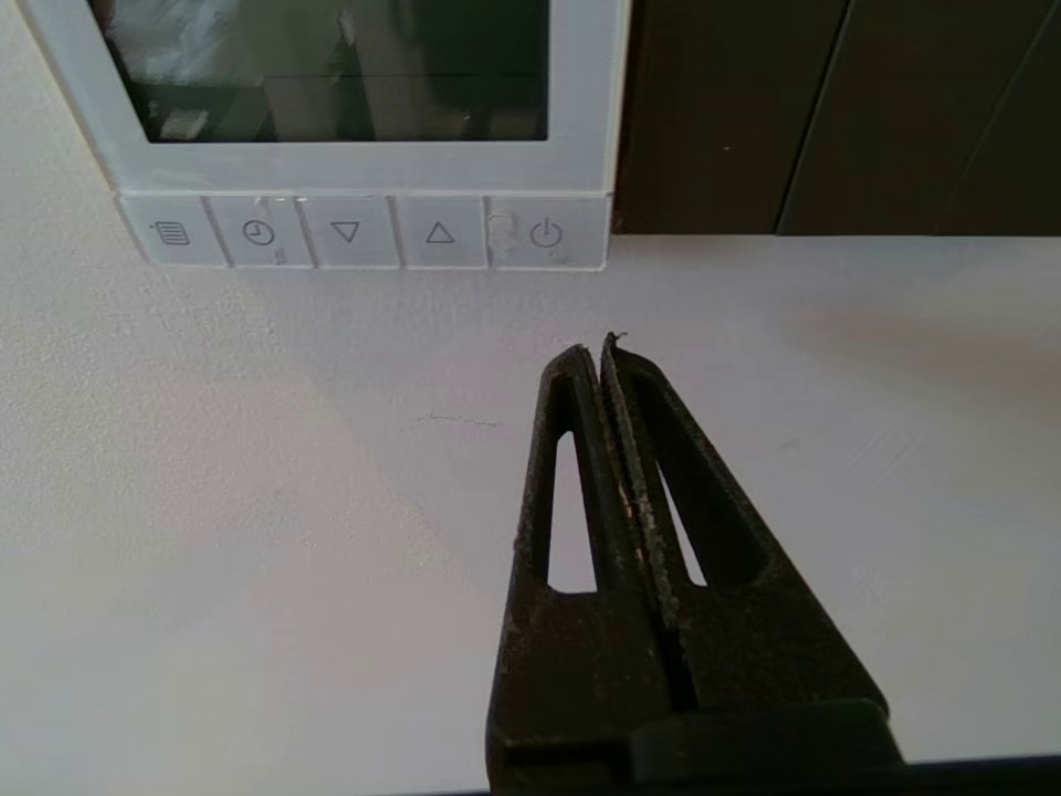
(1) Would you mind estimating how wide the buttons at (364, 233) is? [millimeters] Reply in plain English.
Solution: The true width of the buttons at (364, 233) is 15mm.
(2) Measure the buttons at (364, 233) to the plain black plate at (840, 112), straight line. [millimeters] Reply in plain English.
Solution: The segment joining the buttons at (364, 233) and the plain black plate at (840, 112) has a length of 79mm.
